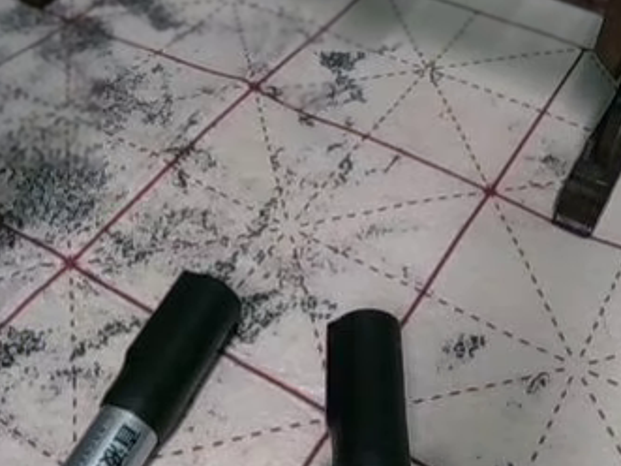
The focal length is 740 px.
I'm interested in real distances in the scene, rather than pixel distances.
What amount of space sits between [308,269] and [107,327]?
0.209 feet

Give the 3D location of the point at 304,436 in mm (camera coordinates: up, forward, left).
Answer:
(-55, 198, 1)

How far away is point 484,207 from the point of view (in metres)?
0.250

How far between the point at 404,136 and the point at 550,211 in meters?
0.061

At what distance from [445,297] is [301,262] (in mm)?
47

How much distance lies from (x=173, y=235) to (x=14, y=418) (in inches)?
2.93

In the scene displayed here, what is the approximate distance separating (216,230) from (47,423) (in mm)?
80

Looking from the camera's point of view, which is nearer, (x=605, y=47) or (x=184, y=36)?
(x=605, y=47)

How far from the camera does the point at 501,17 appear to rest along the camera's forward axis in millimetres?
325

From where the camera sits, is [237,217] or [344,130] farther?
[344,130]

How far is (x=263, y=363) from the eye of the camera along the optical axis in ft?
0.701

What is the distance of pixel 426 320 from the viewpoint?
22.1cm

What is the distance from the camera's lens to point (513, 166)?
0.862 ft

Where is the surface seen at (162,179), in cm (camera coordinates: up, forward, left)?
(1.9, 26.2, 5.2)

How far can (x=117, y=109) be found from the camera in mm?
287

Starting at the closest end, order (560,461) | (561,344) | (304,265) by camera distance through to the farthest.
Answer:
(560,461), (561,344), (304,265)

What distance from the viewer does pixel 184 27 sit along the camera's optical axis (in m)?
0.323

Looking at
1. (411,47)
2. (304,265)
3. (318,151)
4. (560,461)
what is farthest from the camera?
(411,47)

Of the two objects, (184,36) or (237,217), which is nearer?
(237,217)

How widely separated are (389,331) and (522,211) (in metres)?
0.090

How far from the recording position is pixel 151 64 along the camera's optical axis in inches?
12.03

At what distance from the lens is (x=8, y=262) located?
0.240 meters

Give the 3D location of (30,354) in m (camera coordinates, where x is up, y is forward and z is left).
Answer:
(-0.035, 0.217, 0.081)
